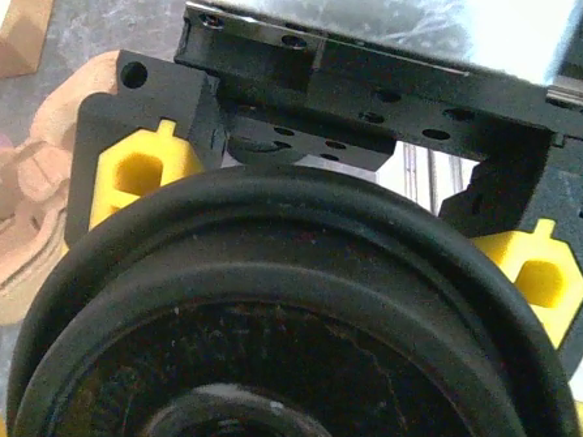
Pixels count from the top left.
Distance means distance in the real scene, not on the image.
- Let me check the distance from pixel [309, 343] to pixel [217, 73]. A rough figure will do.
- 9 cm
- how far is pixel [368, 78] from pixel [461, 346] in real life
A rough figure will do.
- 6 cm
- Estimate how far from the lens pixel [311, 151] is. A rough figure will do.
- 17 cm
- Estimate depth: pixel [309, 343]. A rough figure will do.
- 6 cm
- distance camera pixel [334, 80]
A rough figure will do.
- 11 cm
